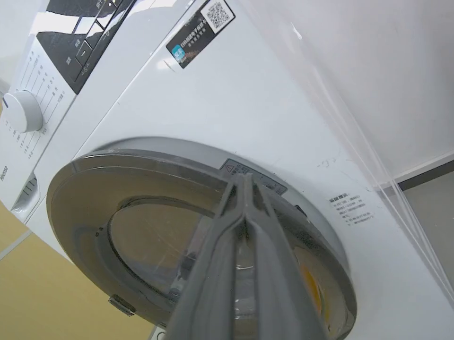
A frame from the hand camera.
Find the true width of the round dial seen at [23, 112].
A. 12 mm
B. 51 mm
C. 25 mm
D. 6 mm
B.

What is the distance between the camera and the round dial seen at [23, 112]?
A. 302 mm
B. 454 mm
A.

